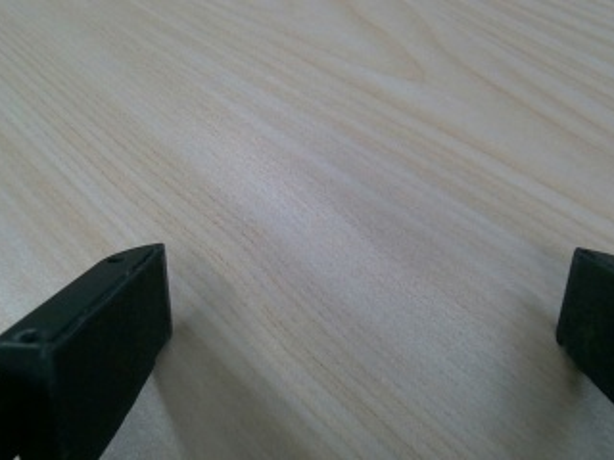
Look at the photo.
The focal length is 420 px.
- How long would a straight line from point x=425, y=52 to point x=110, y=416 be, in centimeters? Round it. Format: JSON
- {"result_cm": 14}
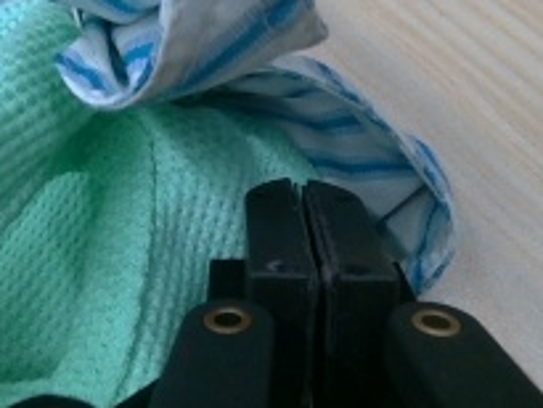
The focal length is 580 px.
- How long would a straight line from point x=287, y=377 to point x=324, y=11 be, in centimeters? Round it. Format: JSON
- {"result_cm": 10}
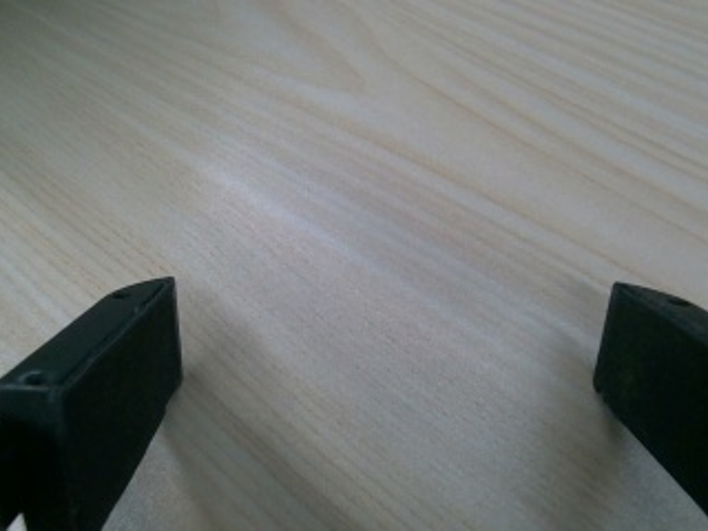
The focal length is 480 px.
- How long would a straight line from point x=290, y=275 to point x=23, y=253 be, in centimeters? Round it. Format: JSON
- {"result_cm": 6}
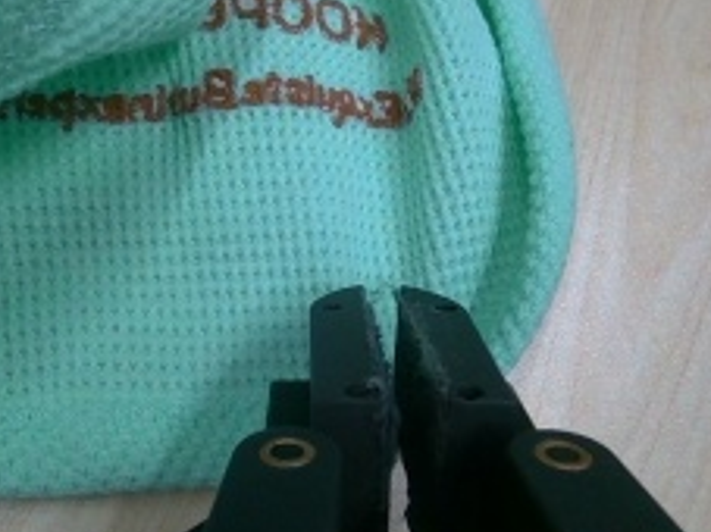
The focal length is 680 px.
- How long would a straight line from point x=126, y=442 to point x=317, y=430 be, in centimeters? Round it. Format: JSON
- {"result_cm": 4}
